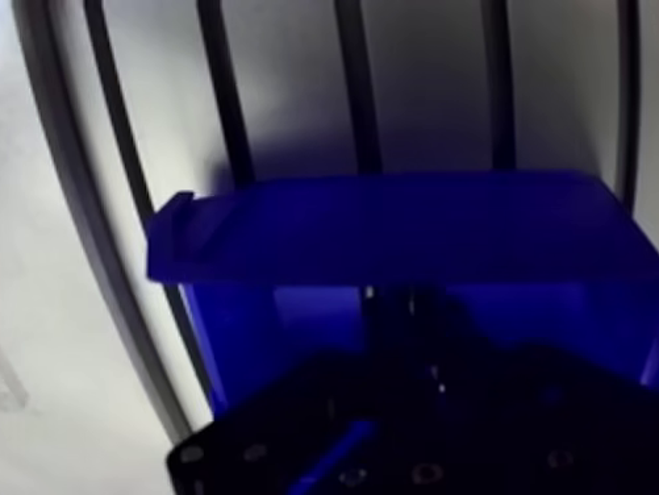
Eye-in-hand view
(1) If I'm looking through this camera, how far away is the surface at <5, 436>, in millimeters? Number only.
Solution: 323
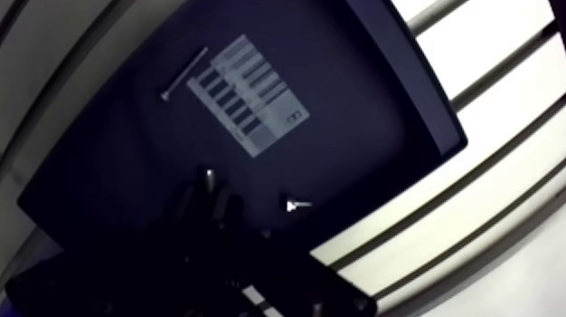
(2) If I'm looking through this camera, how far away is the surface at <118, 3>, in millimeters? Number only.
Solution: 146
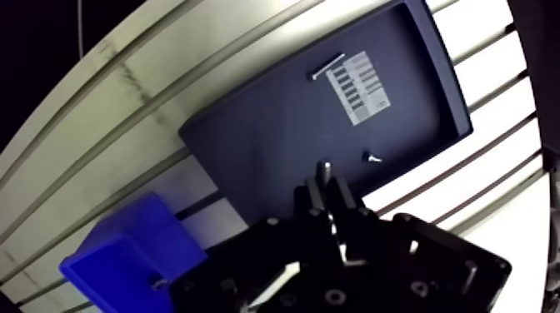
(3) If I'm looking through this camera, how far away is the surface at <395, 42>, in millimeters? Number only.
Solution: 224
